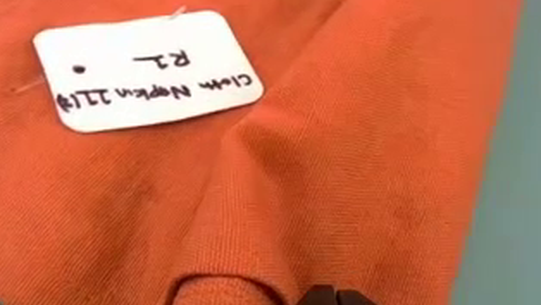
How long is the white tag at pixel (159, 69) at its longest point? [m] In real life, the white tag at pixel (159, 69) is about 0.052 m long.
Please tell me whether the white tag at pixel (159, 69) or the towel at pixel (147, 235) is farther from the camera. Between the white tag at pixel (159, 69) and the towel at pixel (147, 235), the one lying at greater depth is the white tag.
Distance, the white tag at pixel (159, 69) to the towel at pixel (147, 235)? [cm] The straight-line distance between the white tag at pixel (159, 69) and the towel at pixel (147, 235) is 4.8 cm.
